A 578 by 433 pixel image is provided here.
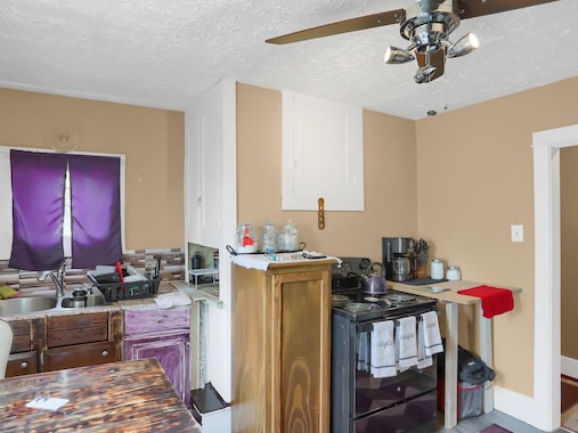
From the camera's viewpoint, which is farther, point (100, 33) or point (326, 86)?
point (326, 86)

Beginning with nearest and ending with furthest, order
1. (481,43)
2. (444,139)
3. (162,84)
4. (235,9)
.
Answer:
(235,9) < (481,43) < (162,84) < (444,139)

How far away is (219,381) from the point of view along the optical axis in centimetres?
258

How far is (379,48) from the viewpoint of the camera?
6.87ft

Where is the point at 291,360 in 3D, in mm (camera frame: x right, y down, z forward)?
(9, 838, 2122)

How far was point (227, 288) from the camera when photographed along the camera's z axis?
2.48 m

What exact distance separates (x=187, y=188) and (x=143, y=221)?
1.52 ft

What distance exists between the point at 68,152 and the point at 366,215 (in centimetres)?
244

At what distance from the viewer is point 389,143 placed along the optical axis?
336 cm

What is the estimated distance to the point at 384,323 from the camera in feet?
7.38

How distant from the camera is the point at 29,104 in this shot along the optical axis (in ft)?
8.52

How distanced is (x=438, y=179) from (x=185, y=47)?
2429 mm

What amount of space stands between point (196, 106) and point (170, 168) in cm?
58

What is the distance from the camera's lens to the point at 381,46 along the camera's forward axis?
207 cm

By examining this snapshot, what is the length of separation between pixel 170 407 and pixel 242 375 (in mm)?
1201

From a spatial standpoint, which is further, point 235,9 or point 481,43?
point 481,43

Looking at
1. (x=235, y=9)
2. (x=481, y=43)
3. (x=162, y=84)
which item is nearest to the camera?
(x=235, y=9)

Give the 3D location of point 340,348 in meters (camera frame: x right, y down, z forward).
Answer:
(0.31, 0.80, 2.25)

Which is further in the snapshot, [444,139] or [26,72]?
[444,139]

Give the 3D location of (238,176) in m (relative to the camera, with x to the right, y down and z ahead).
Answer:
(-0.35, -0.28, 2.50)

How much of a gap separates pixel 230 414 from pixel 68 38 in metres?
2.48

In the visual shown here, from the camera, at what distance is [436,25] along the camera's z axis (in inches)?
54.7

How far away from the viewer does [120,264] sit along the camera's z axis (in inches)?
107
